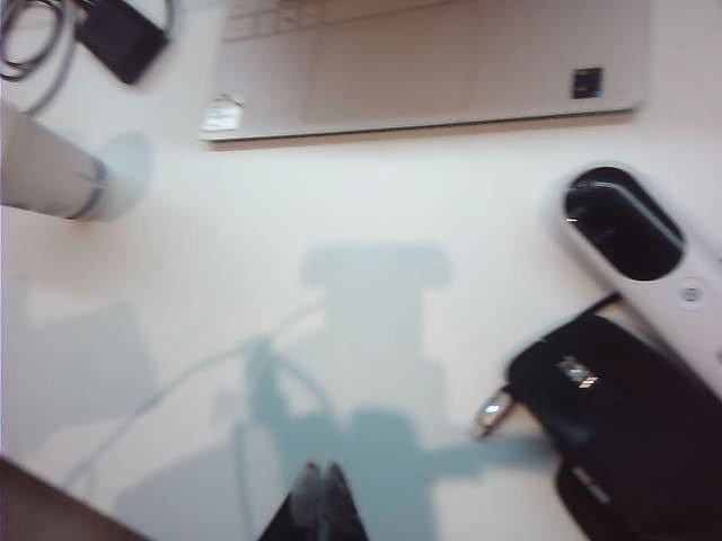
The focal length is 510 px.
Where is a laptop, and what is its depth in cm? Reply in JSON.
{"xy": [307, 67], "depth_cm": 36.2}
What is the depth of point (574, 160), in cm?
27.8
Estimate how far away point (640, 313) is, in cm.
24.8
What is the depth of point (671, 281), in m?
0.224
